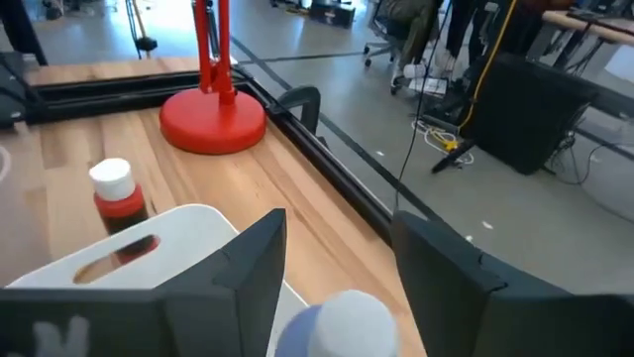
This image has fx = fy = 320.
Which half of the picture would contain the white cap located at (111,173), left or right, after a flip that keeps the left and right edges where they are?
left
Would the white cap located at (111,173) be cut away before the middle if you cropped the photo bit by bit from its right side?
no
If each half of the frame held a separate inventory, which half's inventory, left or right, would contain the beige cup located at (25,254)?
left
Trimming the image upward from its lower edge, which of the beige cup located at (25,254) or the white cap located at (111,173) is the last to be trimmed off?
the white cap
